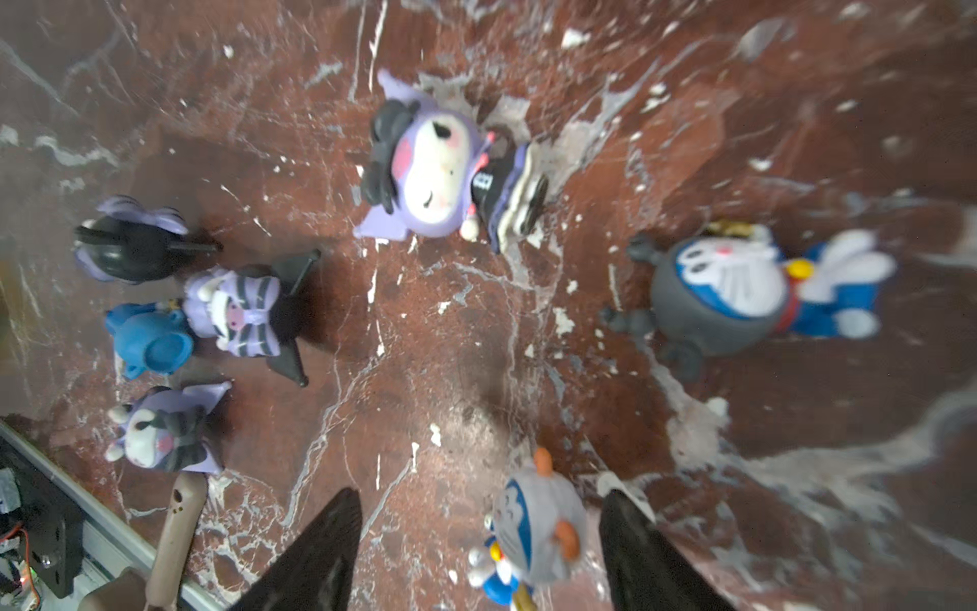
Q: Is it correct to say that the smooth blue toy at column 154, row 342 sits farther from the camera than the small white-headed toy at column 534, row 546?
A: yes
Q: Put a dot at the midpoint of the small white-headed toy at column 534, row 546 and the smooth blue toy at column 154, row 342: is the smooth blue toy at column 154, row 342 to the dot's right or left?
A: left
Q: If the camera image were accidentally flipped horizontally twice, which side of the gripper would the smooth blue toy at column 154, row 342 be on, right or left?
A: left
